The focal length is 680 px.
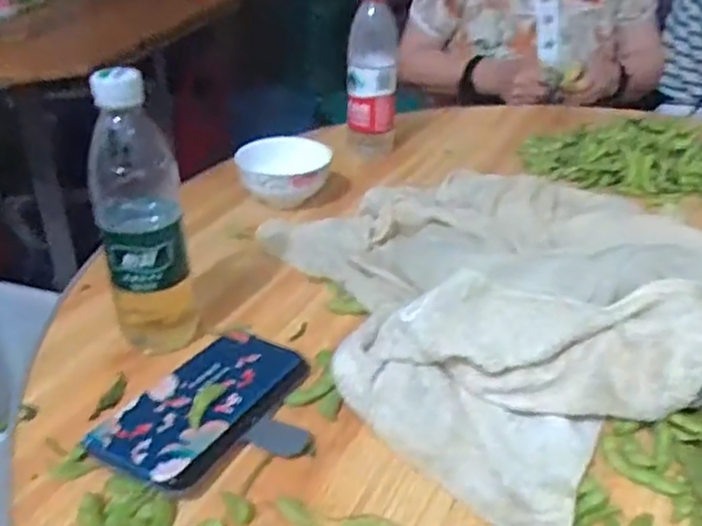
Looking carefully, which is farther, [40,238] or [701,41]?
[40,238]

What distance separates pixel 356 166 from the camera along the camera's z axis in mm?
956

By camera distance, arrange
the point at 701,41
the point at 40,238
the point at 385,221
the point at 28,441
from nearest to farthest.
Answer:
1. the point at 28,441
2. the point at 385,221
3. the point at 701,41
4. the point at 40,238

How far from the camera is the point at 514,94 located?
1.118m

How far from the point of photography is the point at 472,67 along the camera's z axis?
124.8 centimetres

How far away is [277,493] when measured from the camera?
17.62 inches

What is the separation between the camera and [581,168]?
0.869 meters

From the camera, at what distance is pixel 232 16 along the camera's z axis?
208.2 cm

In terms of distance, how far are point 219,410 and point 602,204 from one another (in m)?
0.482

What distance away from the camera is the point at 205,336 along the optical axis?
590 millimetres

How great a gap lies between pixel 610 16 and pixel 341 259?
0.891 metres

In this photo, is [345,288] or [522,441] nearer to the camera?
[522,441]

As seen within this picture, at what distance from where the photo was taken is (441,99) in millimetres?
1370

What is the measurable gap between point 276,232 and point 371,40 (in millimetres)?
290

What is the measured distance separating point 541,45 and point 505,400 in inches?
35.32

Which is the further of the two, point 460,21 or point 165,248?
point 460,21

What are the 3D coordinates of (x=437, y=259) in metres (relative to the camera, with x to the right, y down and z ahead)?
(0.074, -0.003, 0.575)

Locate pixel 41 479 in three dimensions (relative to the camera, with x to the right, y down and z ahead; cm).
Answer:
(-20.3, 14.2, 44.8)

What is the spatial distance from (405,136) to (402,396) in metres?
0.580

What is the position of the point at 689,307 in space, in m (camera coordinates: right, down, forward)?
(0.234, 0.031, 0.464)

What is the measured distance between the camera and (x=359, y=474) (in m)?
0.463

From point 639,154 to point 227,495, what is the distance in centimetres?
67.7

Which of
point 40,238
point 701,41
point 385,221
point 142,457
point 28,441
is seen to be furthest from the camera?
point 40,238
